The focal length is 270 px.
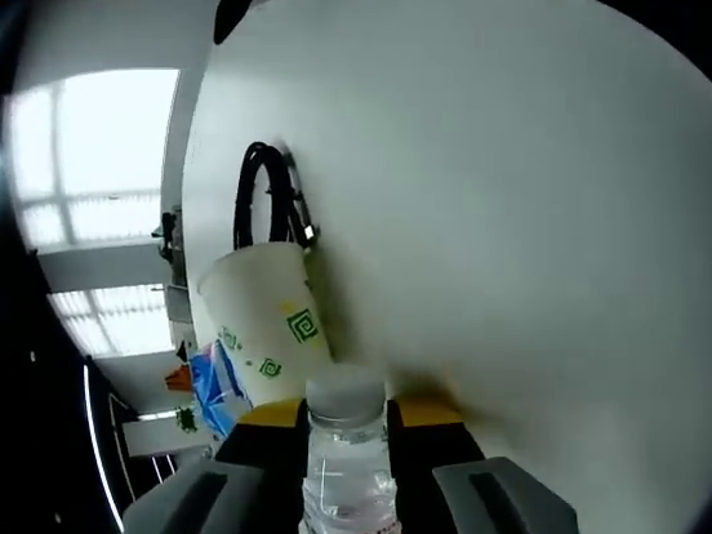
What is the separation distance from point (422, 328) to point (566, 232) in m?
0.073

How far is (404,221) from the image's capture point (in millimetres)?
123

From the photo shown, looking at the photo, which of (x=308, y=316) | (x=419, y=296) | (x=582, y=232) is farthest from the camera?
(x=308, y=316)

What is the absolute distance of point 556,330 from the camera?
0.072 m

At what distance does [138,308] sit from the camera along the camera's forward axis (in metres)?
2.706

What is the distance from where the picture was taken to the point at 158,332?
317.1 cm

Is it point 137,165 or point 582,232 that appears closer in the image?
point 582,232

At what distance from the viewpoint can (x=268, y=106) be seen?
9.82 inches

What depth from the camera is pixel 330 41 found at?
6.33 inches

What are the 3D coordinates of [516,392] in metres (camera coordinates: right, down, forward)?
(0.061, 0.048, 0.082)

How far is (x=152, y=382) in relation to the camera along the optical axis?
142.63 inches

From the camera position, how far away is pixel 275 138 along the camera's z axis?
0.232m

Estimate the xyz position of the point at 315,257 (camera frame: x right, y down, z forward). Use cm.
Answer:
(-2.7, -0.6, 18.2)

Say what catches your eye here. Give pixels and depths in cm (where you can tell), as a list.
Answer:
- white paper cup (261,324): 13.0 cm
- blue packet (212,385): 31.5 cm
- coiled black cable (275,191)
- clear plastic water bottle (348,475)

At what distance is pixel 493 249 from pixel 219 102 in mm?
668

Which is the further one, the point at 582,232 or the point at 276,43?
the point at 276,43

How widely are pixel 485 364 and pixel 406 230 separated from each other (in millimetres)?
68

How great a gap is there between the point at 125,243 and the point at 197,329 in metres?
2.212
